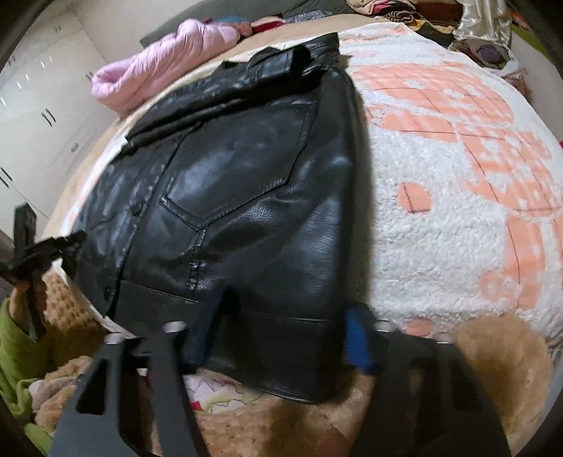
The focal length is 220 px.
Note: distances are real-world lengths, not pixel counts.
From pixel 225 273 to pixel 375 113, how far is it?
198 mm

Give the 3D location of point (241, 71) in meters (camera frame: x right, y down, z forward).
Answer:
(-0.064, -0.262, 0.279)

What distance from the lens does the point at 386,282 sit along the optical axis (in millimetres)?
106

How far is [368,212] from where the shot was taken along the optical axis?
0.429ft

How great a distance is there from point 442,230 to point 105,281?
30.1 centimetres

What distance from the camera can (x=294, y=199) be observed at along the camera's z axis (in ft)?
0.441

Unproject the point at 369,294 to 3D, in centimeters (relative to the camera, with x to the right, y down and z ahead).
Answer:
(4.8, 3.4, 10.7)

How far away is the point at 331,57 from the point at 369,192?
24.2cm

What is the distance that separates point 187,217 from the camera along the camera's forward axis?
0.536 ft

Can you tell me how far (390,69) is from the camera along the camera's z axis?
0.225 m

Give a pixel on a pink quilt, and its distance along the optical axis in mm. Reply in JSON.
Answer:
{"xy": [168, 63], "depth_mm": 765}

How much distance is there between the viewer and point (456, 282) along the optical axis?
8.9 cm

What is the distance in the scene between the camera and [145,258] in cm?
16.0

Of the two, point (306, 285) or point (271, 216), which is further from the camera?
point (271, 216)

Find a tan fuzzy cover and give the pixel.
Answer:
(492, 369)

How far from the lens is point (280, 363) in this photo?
0.310ft

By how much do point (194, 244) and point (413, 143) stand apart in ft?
0.628

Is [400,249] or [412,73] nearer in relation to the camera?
[400,249]

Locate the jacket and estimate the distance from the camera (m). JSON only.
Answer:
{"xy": [246, 183], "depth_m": 0.159}
